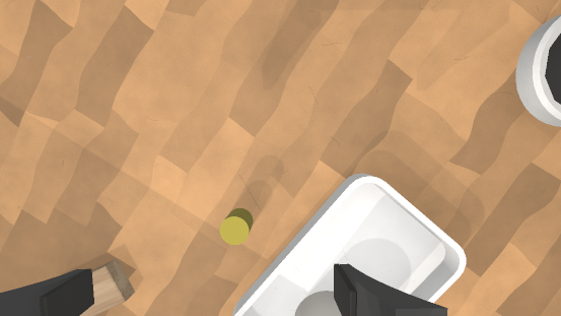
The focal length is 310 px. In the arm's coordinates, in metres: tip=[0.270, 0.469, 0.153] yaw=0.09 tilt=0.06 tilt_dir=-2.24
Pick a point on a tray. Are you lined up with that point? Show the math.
Tray: pixel (356, 242)
Spot straight below the gripper: (243, 224)
Error right in the picture ≈ 0.096 m
Error up in the picture ≈ -0.025 m
Picture right, in the arm's axes = (cos(yaw), sin(yaw)) = (cos(0.09), sin(0.09)) = (0.996, 0.090)
Picture up, in the arm's axes = (-sin(yaw), cos(yaw)) = (-0.090, 0.996)
Move = error right × picture right + error up × picture up = 0.096 × (0.996, 0.090) + (-0.025) × (-0.090, 0.996) = (0.098, -0.016) m
Goal = tip + move = (0.270, 0.469) + (0.098, -0.016) = (0.368, 0.453) m
Distance to move = √(0.098² + (-0.016)²) = 0.099 m
Lined up (within 0.02 m)? 0.099 ≥ 0.02, so no
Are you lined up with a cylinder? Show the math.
Cylinder: pixel (236, 227)
Spot straight below the gripper: (243, 224)
Error right in the picture ≈ -0.005 m
Error up in the picture ≈ -0.002 m
Picture right, in the arm's axes = (cos(yaw), sin(yaw)) = (cos(0.09), sin(0.09)) = (0.996, 0.090)
Picture up, in the arm's axes = (-sin(yaw), cos(yaw)) = (-0.090, 0.996)
Move = error right × picture right + error up × picture up = -0.005 × (0.996, 0.090) + (-0.002) × (-0.090, 0.996) = (-0.005, -0.002) m
Goal = tip + move = (0.270, 0.469) + (-0.005, -0.002) = (0.265, 0.467) m
Distance to move = √((-0.005)² + (-0.002)²) = 0.005 m
Lined up (within 0.02 m)? 0.005 < 0.02, so yes
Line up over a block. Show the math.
Block: pixel (107, 290)
Spot straight below the gripper: (243, 224)
Error right in the picture ≈ -0.123 m
Error up in the picture ≈ -0.060 m
Picture right, in the arm's axes = (cos(yaw), sin(yaw)) = (cos(0.09), sin(0.09)) = (0.996, 0.090)
Picture up, in the arm's axes = (-sin(yaw), cos(yaw)) = (-0.090, 0.996)
Move = error right × picture right + error up × picture up = -0.123 × (0.996, 0.090) + (-0.060) × (-0.090, 0.996) = (-0.117, -0.071) m
Goal = tip + move = (0.270, 0.469) + (-0.117, -0.071) = (0.153, 0.398) m
Distance to move = √((-0.117)² + (-0.071)²) = 0.137 m
Lined up before moving (within 0.02 m)? 0.137 ≥ 0.02, so no
